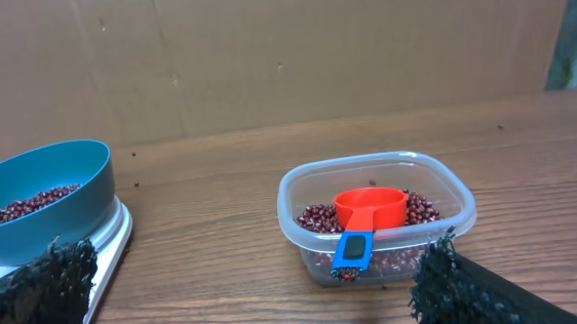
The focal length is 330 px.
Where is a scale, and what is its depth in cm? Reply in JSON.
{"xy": [111, 236], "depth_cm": 36.0}
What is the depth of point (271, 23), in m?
0.553
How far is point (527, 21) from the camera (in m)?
0.543
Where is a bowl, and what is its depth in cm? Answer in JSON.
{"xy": [400, 169], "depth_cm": 33.7}
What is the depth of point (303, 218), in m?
0.332
